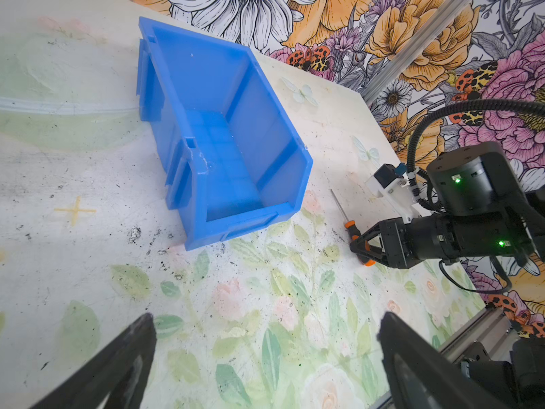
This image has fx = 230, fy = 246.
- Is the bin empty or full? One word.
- Empty
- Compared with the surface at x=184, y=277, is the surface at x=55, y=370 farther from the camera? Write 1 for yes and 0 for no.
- 0
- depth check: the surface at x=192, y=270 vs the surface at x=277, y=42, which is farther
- The surface at x=277, y=42 is farther.
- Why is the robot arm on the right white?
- The robot arm on the right is actually black, not white.
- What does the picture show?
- A robot arm's gripper holds a screwdriver near a plastic bin on a table with a faded floral surface.
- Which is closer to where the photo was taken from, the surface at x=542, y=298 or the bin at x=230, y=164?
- It's the bin at x=230, y=164.
